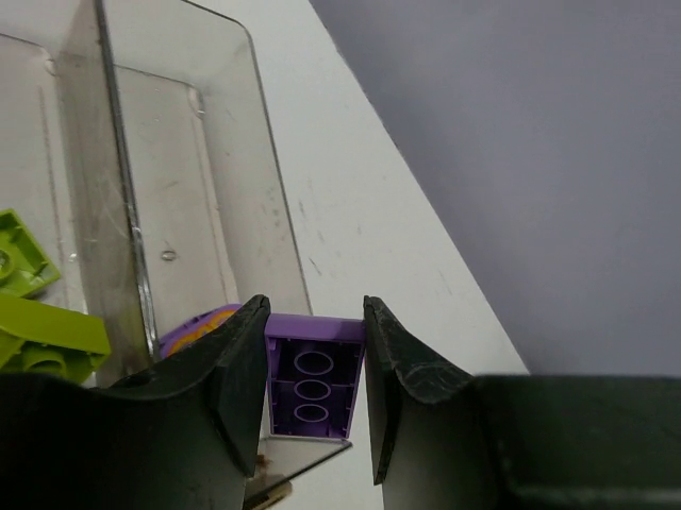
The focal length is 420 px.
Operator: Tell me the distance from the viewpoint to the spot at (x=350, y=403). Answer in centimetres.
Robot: Roughly 15.2 cm.
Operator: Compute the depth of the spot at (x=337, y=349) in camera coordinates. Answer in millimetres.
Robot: Approximately 136 mm.
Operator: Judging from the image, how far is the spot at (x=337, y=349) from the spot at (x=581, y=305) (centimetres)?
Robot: About 44.0 cm.
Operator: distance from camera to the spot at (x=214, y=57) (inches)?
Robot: Somewhere near 9.3 in.
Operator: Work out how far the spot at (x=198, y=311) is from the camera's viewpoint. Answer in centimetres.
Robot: The depth is 22.7 cm.
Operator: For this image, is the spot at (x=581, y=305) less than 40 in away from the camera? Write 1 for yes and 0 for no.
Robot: 1
